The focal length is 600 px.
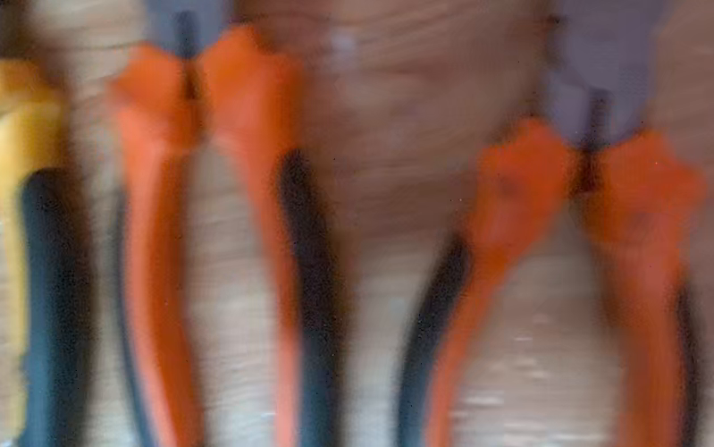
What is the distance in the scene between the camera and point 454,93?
137mm

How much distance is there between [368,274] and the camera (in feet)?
0.470

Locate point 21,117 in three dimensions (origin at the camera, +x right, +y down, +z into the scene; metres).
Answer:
(-0.082, -0.024, 0.135)

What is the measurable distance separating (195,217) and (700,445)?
11.5 cm

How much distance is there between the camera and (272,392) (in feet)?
0.492

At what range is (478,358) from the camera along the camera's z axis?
0.141m

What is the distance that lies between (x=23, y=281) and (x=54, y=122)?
0.125 ft

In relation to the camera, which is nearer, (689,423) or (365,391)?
(689,423)

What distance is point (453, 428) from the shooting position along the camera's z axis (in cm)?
14.4

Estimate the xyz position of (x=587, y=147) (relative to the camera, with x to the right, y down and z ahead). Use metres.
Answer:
(0.042, -0.013, 0.124)

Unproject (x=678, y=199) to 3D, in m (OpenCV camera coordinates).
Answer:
(0.056, -0.004, 0.120)

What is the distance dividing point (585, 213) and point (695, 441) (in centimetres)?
4.4

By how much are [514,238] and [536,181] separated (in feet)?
0.035

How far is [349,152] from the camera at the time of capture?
14.1 centimetres

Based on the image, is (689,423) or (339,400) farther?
(339,400)

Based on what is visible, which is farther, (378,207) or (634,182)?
(378,207)

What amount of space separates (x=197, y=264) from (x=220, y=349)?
2.1cm

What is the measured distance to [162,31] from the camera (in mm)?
128

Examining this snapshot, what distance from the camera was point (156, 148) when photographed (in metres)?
0.129

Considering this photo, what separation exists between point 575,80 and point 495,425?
7.1 cm

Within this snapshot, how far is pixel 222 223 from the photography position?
0.148 meters
